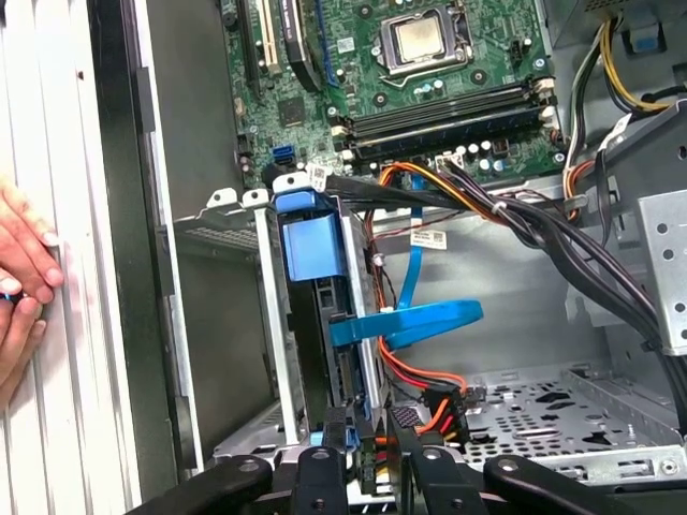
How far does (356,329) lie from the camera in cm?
15.7

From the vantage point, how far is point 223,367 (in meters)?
0.259

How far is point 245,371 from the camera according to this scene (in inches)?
11.40

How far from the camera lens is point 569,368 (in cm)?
31.2

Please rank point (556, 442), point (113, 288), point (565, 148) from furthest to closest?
point (113, 288) → point (565, 148) → point (556, 442)

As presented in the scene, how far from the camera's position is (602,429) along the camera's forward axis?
20.2 cm

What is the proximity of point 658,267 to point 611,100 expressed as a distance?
20.7 centimetres

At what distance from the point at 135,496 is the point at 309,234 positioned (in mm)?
329

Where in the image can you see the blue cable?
(413, 320)

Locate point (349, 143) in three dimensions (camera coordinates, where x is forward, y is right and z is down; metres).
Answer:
(0.321, 0.006, -0.091)

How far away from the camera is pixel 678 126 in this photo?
18.0 cm

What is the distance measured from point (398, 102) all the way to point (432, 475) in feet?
0.952

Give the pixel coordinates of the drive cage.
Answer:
(274, 343)

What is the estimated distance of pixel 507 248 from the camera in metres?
0.327

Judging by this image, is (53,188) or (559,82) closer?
(559,82)

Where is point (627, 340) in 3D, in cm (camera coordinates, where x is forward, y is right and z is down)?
(27.2, 18.5, 5.0)

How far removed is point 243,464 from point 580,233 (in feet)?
0.687

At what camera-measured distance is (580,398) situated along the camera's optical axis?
256 mm

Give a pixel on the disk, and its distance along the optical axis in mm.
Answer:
[308,245], 191 mm

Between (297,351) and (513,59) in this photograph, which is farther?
(513,59)
